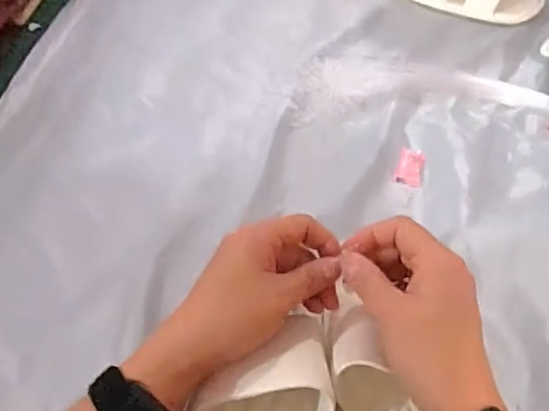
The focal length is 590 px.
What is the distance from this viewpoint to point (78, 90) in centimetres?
61.2

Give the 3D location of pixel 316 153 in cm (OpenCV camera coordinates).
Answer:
(4.0, -4.8, 55.8)

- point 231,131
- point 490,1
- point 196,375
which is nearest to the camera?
point 196,375

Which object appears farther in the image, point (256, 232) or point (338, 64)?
point (338, 64)

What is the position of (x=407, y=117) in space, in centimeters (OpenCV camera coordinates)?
(13.8, -9.0, 61.3)

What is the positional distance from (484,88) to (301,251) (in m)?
0.360

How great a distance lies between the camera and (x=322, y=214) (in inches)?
20.02

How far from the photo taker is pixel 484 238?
49.1 cm

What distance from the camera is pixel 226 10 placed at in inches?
28.90

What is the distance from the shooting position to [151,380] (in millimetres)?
332

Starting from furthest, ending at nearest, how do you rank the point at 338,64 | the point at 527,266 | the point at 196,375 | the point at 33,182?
the point at 338,64 > the point at 33,182 > the point at 527,266 > the point at 196,375

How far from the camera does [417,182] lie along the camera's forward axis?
0.546 metres

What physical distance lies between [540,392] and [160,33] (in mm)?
543

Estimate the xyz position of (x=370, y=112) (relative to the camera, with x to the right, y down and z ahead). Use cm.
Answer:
(9.9, -9.5, 61.1)

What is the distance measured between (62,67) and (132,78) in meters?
0.070

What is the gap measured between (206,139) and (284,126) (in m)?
0.077

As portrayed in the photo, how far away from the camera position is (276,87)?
0.631 metres

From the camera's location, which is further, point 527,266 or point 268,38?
point 268,38

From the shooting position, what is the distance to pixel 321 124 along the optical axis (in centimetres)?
58.9

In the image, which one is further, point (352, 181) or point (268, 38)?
point (268, 38)

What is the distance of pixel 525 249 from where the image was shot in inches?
19.15

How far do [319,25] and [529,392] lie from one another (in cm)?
46.8

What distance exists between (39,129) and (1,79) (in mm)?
116
